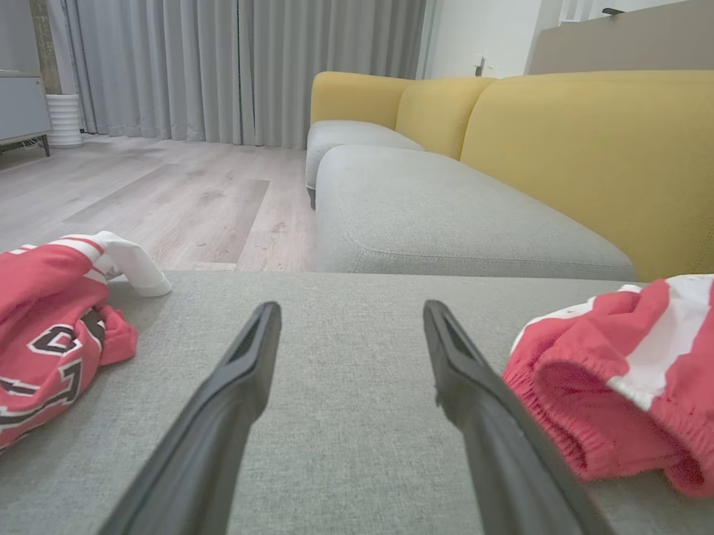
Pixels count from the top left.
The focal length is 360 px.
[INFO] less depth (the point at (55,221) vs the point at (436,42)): point at (55,221)
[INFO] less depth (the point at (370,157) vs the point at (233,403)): point at (233,403)
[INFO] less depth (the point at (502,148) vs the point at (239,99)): point at (502,148)
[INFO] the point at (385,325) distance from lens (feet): 1.0
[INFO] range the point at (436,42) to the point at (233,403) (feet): 11.1
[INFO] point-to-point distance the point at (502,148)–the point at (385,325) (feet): 3.9
